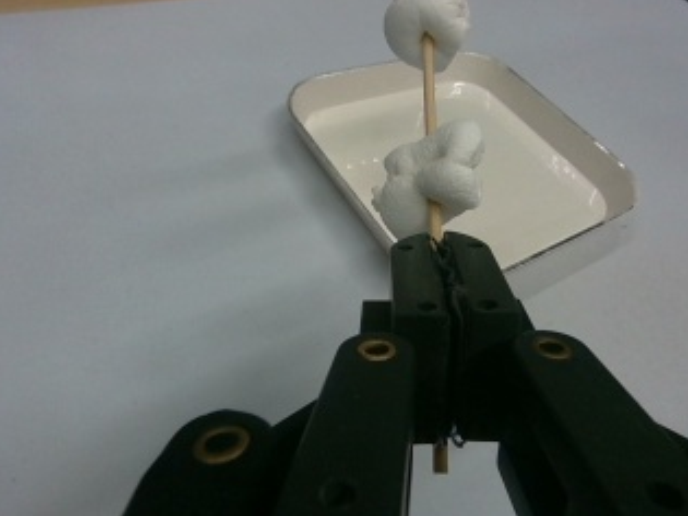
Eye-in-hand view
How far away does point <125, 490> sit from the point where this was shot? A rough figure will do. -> The camera is 15 cm from point <125, 490>.
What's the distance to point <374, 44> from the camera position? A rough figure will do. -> I'd estimate 32 cm.
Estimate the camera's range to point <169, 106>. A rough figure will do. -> Somewhere near 26 cm.
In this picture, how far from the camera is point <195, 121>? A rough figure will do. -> Around 26 cm.
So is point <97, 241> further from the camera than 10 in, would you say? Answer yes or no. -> No.
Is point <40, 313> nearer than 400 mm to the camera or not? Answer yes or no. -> Yes.
